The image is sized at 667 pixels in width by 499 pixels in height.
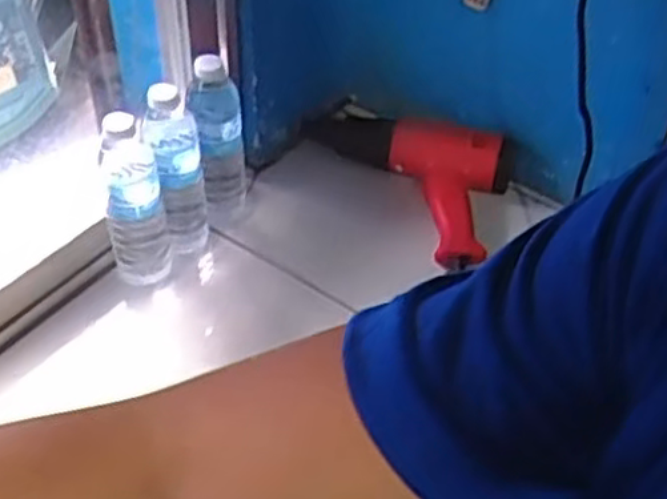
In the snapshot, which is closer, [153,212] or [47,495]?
[47,495]

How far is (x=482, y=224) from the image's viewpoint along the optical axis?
1168mm

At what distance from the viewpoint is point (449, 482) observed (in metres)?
0.268

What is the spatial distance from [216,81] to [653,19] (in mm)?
477

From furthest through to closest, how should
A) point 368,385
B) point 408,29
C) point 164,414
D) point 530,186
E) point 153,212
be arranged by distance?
1. point 408,29
2. point 530,186
3. point 153,212
4. point 164,414
5. point 368,385

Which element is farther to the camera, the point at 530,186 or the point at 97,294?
the point at 530,186

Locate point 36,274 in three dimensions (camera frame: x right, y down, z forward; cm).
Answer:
(-32.1, 2.8, 99.1)

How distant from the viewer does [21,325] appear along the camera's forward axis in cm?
100.0

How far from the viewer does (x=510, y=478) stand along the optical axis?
0.268 metres

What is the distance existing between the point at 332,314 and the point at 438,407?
861mm

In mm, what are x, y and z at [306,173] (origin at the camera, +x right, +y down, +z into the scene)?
(-35, -100, 1207)

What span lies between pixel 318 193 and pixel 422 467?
3.038ft

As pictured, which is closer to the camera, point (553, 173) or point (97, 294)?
point (97, 294)

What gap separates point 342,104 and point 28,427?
113.2 cm

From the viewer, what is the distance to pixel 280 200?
1176mm

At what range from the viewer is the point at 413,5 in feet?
4.243

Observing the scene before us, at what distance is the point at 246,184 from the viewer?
3.986 ft

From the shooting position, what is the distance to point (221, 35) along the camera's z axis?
1176mm

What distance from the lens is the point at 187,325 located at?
1104mm

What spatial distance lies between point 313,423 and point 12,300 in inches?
30.41

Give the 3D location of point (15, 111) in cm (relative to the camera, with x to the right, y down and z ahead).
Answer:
(-30.0, -13.0, 87.1)

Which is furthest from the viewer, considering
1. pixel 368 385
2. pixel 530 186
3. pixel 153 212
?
pixel 530 186

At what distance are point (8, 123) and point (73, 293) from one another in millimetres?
237
